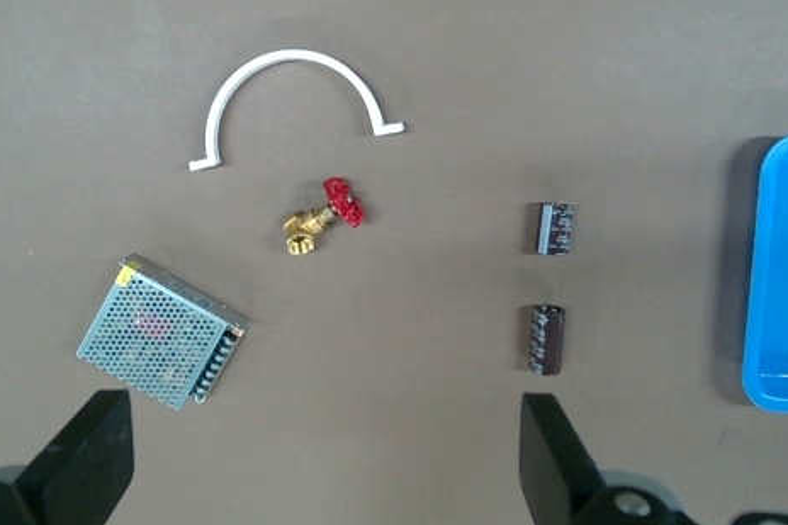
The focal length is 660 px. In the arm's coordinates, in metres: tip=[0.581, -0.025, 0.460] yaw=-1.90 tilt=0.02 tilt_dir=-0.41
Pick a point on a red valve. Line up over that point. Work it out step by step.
Red valve: pixel (345, 206)
Where the gripper would land: (355, 219)
Error right in the picture ≈ -0.009 m
Error up in the picture ≈ 0.012 m
Picture right, in the arm's axes = (cos(yaw), sin(yaw)) = (cos(-1.90), sin(-1.90)) = (-0.323, -0.946)
Picture up, in the arm's axes = (-sin(yaw), cos(yaw)) = (0.946, -0.323)
Move = error right × picture right + error up × picture up = -0.009 × (-0.323, -0.946) + 0.012 × (0.946, -0.323) = (0.014, 0.005) m
Goal = tip + move = (0.581, -0.025) + (0.014, 0.005) = (0.595, -0.020) m
Length of the move = √(0.014² + 0.005²) = 0.015 m
Lined up already (within 0.02 m)? 0.015 < 0.02, so yes
